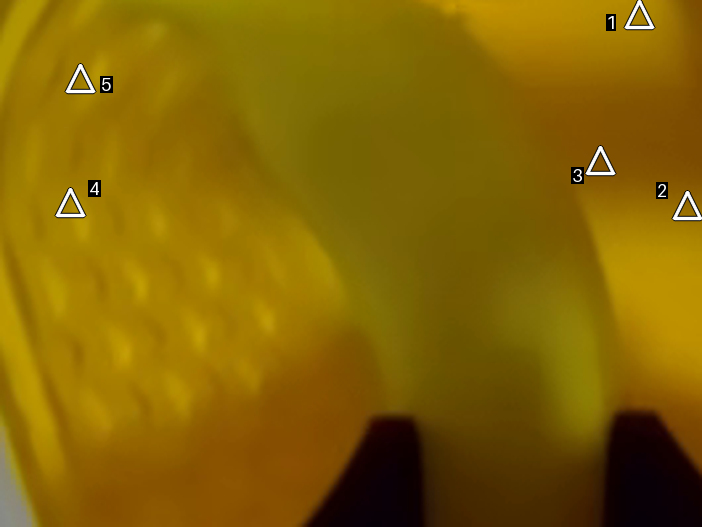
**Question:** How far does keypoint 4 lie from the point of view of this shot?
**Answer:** 23.9cm

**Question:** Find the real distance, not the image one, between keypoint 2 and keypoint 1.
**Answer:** 5.1cm

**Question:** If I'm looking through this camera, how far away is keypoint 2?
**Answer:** 24.9cm

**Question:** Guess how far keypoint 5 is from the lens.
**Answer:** 23.3cm

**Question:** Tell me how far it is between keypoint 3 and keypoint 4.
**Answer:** 13.3cm

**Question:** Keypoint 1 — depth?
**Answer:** 24.9cm

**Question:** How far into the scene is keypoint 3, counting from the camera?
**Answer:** 25.7cm

